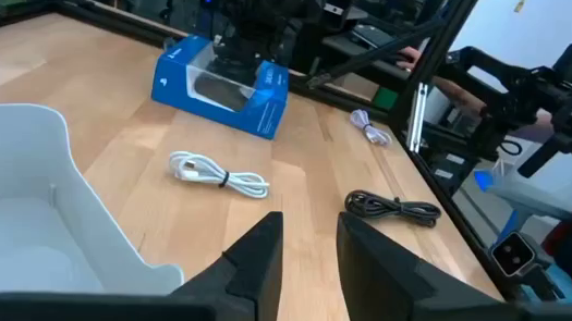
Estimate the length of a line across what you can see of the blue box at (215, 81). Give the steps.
True size: about 18.9 cm
Edges: (158, 62), (285, 105)
Size in pixels = sqrt((285 - 158)^2 + (105 - 62)^2) = 134 px
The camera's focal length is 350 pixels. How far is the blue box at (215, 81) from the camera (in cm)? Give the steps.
Distance = focal length * true size / size in pixels = 350 * 18.9 / 134 = 49.4 cm
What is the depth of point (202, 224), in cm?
34.4
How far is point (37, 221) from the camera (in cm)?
27.9
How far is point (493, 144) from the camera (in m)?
0.88
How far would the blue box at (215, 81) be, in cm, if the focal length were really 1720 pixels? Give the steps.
Distance = focal length * true size / size in pixels = 1720 * 18.9 / 134 = 242.6 cm
